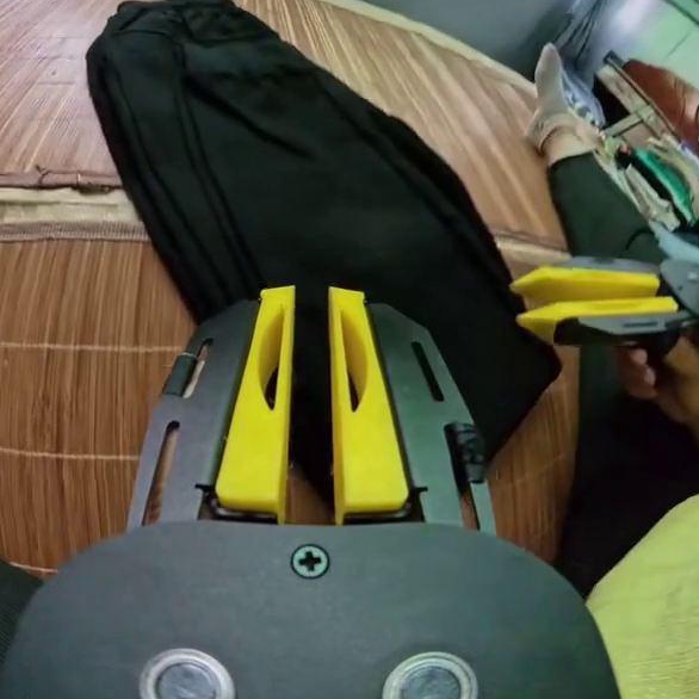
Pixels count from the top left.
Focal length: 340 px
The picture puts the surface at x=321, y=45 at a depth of 439 millimeters.
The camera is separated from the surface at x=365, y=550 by 54 millimeters.
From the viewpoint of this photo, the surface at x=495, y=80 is 793 millimeters away.
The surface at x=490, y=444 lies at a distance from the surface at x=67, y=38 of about 720 millimeters.
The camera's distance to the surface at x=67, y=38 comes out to 223 millimeters.
